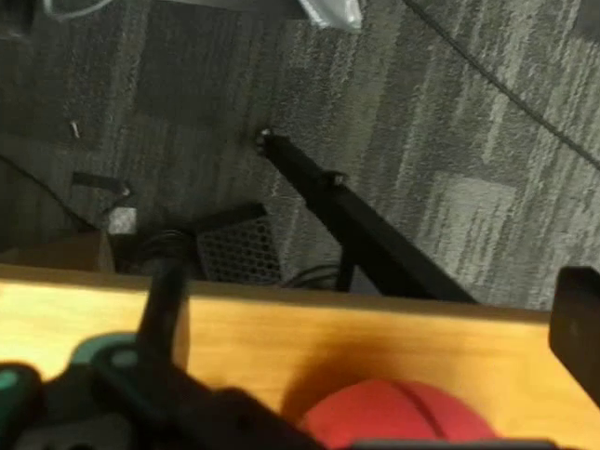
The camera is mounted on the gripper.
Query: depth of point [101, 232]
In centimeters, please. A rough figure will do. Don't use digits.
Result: One hundred seventeen centimetres.
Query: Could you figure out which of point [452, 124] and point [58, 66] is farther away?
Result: Point [452, 124].
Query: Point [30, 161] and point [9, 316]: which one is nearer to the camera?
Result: Point [9, 316].
